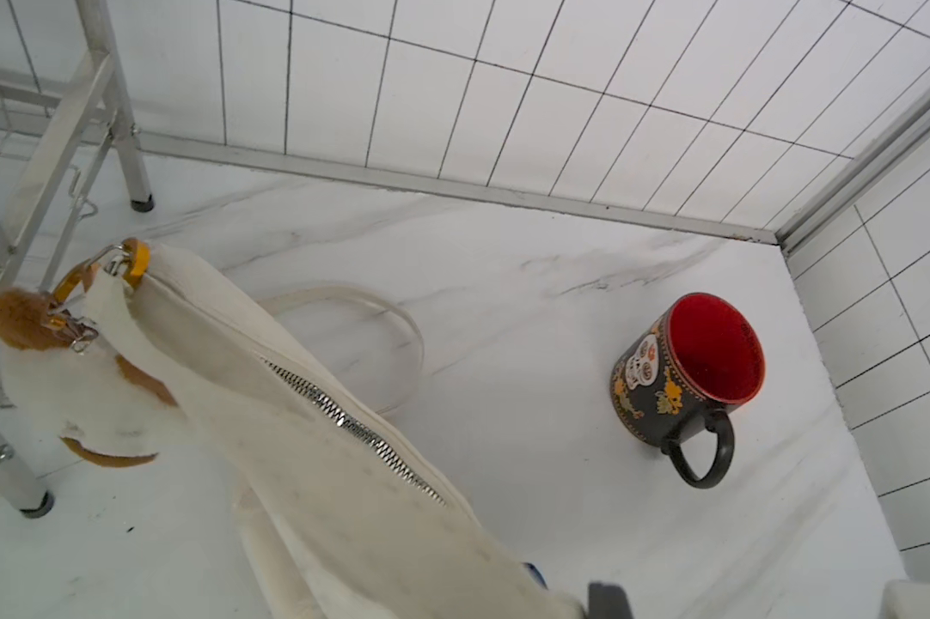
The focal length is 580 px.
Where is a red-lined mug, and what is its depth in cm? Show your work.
Location: (662, 381)
Endpoints: (647, 444), (750, 328)
Span in the image = √((750 - 647)² + (444 - 328)²) = 155 px
True span ≈ 14.1 cm
Distance from the camera = focal length · true span / span in the image = 580 · 14.1 / 155 = 52.8 cm
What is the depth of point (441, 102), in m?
0.539
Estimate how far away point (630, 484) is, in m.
0.533
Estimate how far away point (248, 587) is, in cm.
38.1
